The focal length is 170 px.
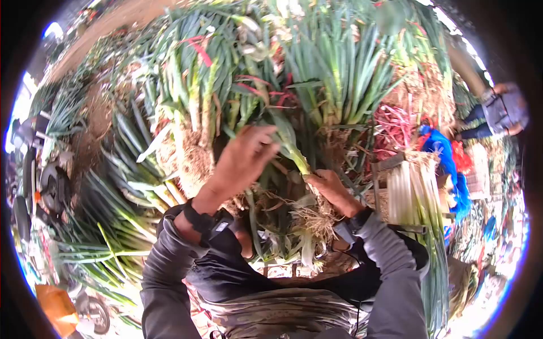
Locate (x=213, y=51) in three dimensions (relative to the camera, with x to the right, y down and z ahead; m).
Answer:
(-0.234, -0.506, 0.552)

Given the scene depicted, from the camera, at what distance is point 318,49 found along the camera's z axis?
0.64 metres

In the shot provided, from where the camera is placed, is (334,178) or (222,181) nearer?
(222,181)

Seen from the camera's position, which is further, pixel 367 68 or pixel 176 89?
pixel 367 68

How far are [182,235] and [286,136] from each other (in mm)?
427

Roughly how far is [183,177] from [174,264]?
0.43m

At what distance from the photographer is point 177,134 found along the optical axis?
567 mm

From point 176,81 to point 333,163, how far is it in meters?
0.73

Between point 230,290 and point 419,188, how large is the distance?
757 mm

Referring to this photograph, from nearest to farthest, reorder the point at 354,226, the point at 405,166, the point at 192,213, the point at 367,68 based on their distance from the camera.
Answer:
1. the point at 192,213
2. the point at 354,226
3. the point at 405,166
4. the point at 367,68

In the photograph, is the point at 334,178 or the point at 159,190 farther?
the point at 159,190

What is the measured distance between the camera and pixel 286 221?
0.70m

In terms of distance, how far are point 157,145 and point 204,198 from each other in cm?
56.0

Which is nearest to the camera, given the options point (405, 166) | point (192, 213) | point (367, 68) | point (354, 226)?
point (192, 213)

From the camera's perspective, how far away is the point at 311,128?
29.18 inches

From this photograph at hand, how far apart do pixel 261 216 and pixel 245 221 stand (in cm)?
7.7

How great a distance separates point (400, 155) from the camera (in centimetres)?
49.4

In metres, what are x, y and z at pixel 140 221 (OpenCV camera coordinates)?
(-0.622, 0.223, 0.642)

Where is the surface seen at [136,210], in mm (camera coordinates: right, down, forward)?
(-663, 178, 664)

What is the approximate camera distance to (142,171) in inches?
26.57

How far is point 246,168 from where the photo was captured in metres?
0.28

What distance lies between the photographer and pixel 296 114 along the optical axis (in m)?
0.79

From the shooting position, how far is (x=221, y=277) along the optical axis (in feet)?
1.13
